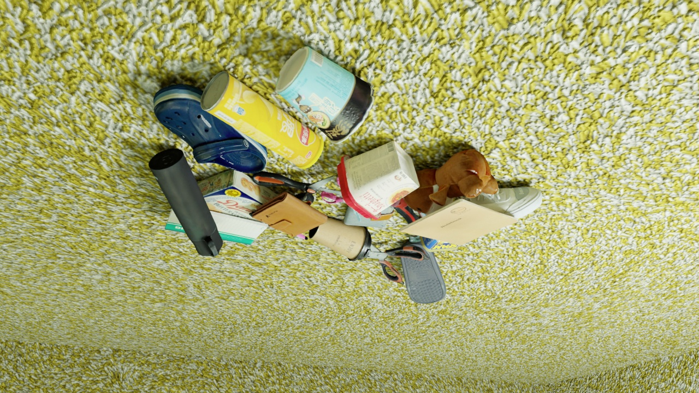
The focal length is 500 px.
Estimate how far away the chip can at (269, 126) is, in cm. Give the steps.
Edge pixels: (207, 85), (317, 160)
True span across the view ≈ 22.2 cm
Span in the image = √((317 - 207)² + (160 - 85)²) = 133 px
Depth = focal length · true span / span in the image = 500 · 22.2 / 133 = 83.5 cm
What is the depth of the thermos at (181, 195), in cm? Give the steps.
Edge pixels: (161, 151), (214, 256)
True span across the view ≈ 23.9 cm
Span in the image = √((214 - 161)² + (256 - 151)²) = 118 px
Depth = focal length · true span / span in the image = 500 · 23.9 / 118 = 101.3 cm
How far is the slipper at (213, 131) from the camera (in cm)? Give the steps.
Edge pixels: (160, 89), (253, 173)
True span across the view ≈ 21.7 cm
Span in the image = √((253 - 160)² + (173 - 89)²) = 125 px
Depth = focal length · true span / span in the image = 500 · 21.7 / 125 = 86.8 cm
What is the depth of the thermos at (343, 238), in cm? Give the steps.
Edge pixels: (311, 229), (363, 256)
True span across the view ≈ 14.4 cm
Span in the image = √((363 - 311)² + (256 - 229)²) = 59 px
Depth = focal length · true span / span in the image = 500 · 14.4 / 59 = 122.0 cm
